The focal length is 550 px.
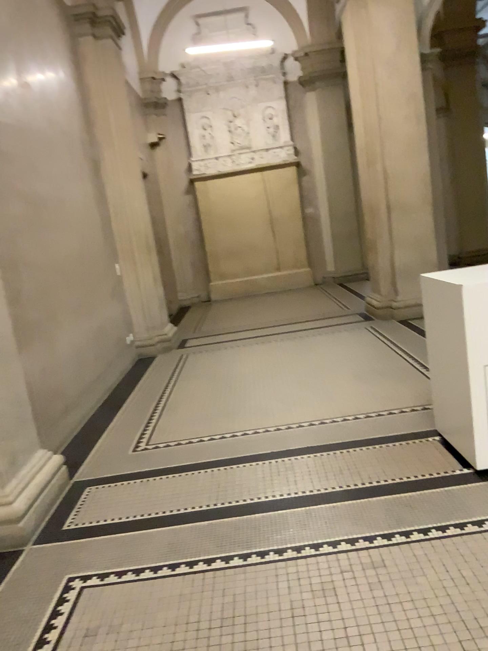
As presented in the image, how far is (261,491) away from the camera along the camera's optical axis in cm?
299

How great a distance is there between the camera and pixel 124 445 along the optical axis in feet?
13.0

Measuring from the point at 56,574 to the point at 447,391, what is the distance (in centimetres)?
219

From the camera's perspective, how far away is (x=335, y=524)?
253 centimetres

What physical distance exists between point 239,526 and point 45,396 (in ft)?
6.73

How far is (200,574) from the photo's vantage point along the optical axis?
7.60 ft

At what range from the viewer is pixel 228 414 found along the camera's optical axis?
429 centimetres

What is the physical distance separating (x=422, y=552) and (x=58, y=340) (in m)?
3.23

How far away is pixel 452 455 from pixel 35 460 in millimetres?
2375

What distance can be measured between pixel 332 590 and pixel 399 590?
0.25m

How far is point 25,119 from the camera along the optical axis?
4.31 m

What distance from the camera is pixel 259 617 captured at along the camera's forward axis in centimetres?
204

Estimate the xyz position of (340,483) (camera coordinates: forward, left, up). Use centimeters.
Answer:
(299, -52, -87)

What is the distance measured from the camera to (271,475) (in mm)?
3174

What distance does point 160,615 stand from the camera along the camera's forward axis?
212cm

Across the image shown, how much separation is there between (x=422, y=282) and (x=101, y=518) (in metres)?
2.17

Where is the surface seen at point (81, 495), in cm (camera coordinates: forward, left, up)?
(323, 97, -102)

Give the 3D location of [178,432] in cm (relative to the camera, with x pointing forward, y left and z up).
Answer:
(406, 50, -81)
